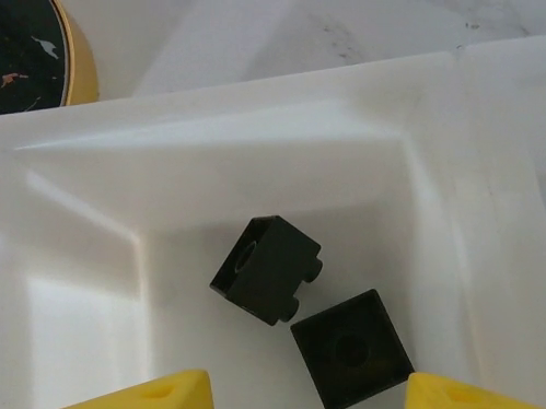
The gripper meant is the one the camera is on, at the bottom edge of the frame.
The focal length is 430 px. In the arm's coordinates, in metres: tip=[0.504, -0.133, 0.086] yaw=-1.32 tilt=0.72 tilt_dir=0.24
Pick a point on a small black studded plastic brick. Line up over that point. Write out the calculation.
Small black studded plastic brick: at (356, 358)
Going straight down, the gripper lands at: (307, 379)
Error right in the picture ≈ 0.016 m
Error up in the picture ≈ 0.007 m
Picture right, in the arm's axes = (cos(yaw), sin(yaw)) = (cos(-1.32), sin(-1.32)) = (0.248, -0.969)
Picture up, in the arm's axes = (-sin(yaw), cos(yaw)) = (0.969, 0.248)
Move = error right × picture right + error up × picture up = 0.016 × (0.248, -0.969) + 0.007 × (0.969, 0.248) = (0.011, -0.014) m
Goal = tip + move = (0.504, -0.133) + (0.011, -0.014) = (0.515, -0.147) m
Length of the move = √(0.011² + (-0.014)²) = 0.018 m
Already lined up (within 0.02 m)? 0.018 < 0.02, so yes
